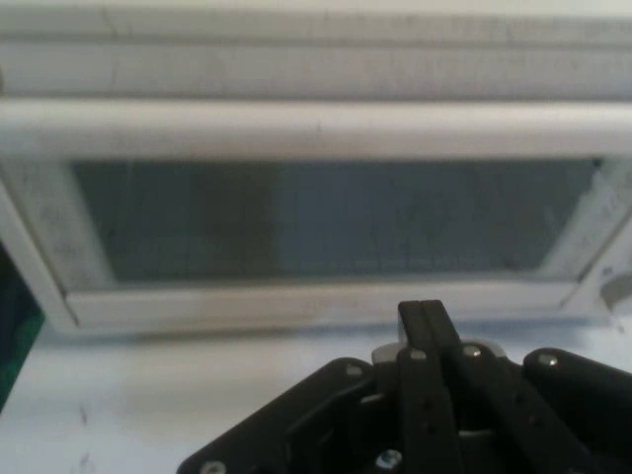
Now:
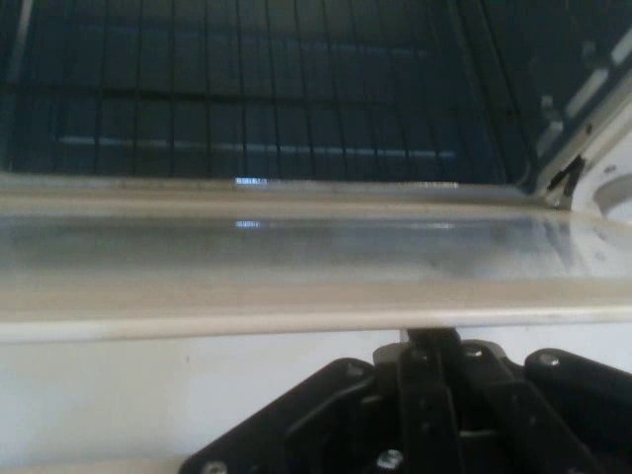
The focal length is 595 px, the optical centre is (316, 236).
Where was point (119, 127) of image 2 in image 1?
[201, 257]
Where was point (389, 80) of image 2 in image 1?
[418, 200]
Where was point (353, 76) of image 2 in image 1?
[387, 199]
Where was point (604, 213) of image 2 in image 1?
[610, 307]
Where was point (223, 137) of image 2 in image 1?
[282, 259]
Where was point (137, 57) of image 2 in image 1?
[214, 199]
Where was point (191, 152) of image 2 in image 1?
[256, 273]
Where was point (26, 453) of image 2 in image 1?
out of view
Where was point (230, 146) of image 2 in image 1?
[287, 266]
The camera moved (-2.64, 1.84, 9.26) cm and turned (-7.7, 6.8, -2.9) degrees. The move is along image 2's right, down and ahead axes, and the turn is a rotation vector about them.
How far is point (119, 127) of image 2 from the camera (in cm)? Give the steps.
Match in image 1: (201, 257)
Lens distortion: small
Without the rotation = (201, 257) rotated by (7.7, -6.8, 2.9) degrees = (126, 168)
Parallax in y = 168 - 127 = 41 px
Pixels from centre = 168 - 236 = -68 px
Depth = (focal length * move down - pixels from centre * move ahead) / parallax = (595 * 1.84 - (-68) * 9.26) / 41 = (1094.8 - (-629.68)) / 41 = 1724.48 / 41 = 42.1 cm
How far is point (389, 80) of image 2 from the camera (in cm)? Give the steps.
Match in image 1: (418, 200)
Lens distortion: small
Without the rotation = (418, 200) rotated by (7.7, -6.8, 2.9) degrees = (351, 123)
Parallax in y = 123 - 80 = 43 px
Pixels from centre = 123 - 236 = -113 px
Depth = (focal length * move down - pixels from centre * move ahead) / parallax = (595 * 1.84 - (-113) * 9.26) / 43 = (1094.8 - (-1046.38)) / 43 = 2141.18 / 43 = 49.8 cm
